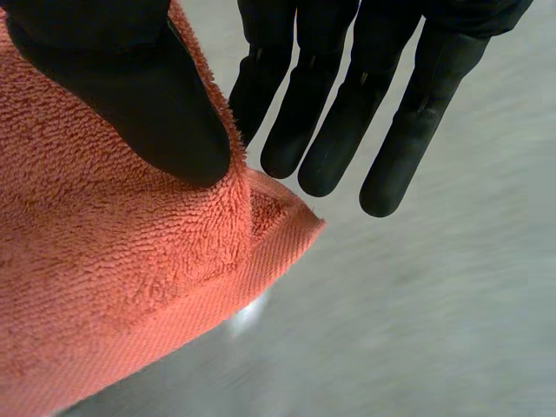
Q: How far away from the viewer does the spot at (x=391, y=388) sit?
A: 48.5 centimeters.
Q: how far between the spot at (x=391, y=388) and the spot at (x=481, y=321)
A: 16.3 centimeters.
Q: From this vantage point, how far off is the spot at (x=453, y=149)?
A: 52.7 centimeters.
